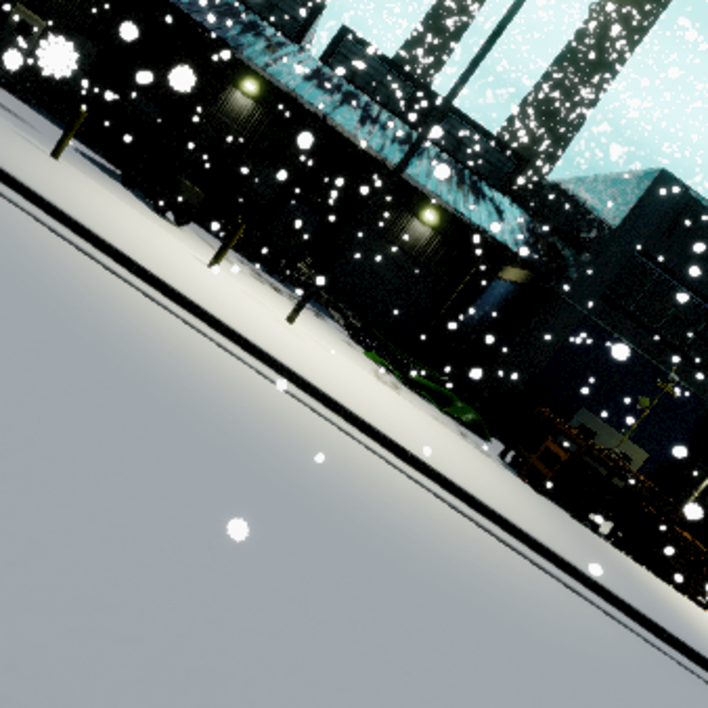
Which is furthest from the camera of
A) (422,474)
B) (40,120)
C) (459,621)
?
(40,120)

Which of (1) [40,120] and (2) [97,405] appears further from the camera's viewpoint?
(1) [40,120]

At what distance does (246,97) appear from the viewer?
1087 inches

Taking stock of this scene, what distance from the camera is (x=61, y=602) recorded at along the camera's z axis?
9.71ft

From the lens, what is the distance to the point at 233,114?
2767cm

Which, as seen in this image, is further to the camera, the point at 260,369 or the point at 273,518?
the point at 260,369

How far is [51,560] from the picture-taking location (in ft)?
10.3

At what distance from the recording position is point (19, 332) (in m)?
5.17

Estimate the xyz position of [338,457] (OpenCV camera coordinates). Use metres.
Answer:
(-0.25, 1.27, 8.48)

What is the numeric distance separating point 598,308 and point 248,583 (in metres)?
21.5

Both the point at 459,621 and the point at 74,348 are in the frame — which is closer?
the point at 74,348

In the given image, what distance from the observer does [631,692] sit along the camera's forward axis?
8.16 meters

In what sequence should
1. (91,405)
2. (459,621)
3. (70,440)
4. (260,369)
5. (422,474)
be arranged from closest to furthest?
(70,440) < (91,405) < (459,621) < (260,369) < (422,474)

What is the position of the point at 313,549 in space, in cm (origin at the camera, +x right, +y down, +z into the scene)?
(-36, 155, 548)

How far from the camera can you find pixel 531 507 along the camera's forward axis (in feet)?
45.0

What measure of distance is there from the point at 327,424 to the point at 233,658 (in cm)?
621

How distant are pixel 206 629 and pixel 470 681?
2.60 meters

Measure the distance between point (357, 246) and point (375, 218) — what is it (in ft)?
4.73

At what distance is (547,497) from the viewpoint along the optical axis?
16.9 m

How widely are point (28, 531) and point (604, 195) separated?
25.9m

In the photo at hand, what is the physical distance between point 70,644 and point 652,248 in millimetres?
23830

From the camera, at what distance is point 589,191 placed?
27315 mm

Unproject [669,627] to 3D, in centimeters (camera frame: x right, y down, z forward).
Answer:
(486, 428, 1184)
